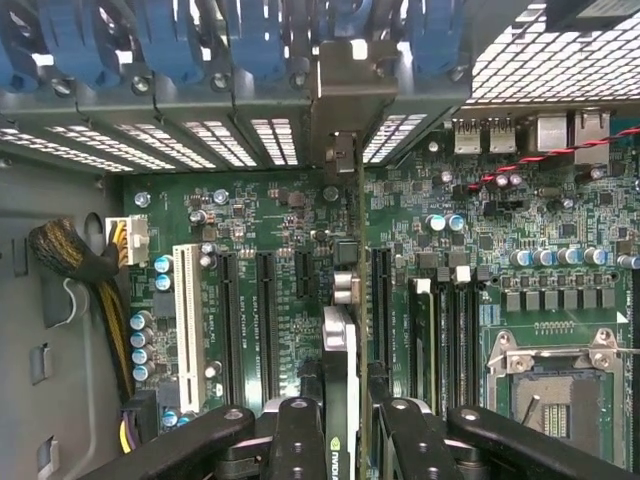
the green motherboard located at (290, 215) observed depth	21.1 centimetres
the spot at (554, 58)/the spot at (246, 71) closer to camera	the spot at (246, 71)
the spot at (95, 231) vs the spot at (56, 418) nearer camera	the spot at (56, 418)
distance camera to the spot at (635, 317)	21.6 centimetres
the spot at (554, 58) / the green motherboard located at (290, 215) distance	13.3 centimetres
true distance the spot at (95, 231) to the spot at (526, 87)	20.8 centimetres
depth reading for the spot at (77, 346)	17.7 centimetres
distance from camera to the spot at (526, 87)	15.5 centimetres
